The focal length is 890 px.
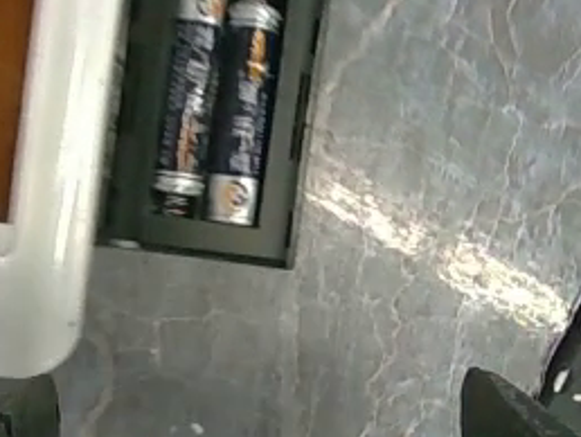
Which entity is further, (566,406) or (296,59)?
(566,406)

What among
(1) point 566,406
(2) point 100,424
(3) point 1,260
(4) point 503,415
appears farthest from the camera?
(1) point 566,406

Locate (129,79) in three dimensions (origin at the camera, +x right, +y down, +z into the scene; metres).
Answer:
(-0.030, -0.026, 0.168)

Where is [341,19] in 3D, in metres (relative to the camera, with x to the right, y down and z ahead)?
(0.010, -0.041, 0.186)

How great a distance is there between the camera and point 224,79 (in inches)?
6.69

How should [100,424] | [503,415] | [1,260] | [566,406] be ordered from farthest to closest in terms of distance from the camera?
[566,406] > [100,424] > [1,260] > [503,415]

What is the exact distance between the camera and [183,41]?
16.8 centimetres

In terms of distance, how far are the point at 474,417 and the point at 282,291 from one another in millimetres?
55

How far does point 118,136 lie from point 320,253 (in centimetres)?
4.8

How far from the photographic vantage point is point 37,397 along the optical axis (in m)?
0.13

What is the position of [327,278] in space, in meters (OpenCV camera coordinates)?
(0.008, 0.013, 0.185)

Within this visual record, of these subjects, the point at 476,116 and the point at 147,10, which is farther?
the point at 476,116

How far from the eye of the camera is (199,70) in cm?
16.8

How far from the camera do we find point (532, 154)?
19.5 cm

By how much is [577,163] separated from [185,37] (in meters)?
0.09

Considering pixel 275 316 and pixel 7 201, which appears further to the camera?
pixel 275 316

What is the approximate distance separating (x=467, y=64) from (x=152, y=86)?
6.9 centimetres

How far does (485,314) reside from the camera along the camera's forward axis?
19.2 centimetres

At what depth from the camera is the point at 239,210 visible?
0.560 ft

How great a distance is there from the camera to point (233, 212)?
17.0 centimetres

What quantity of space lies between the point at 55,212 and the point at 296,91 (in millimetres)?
53

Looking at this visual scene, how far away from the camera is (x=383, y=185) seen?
0.19 meters

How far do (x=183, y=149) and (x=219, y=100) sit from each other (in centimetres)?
1.2
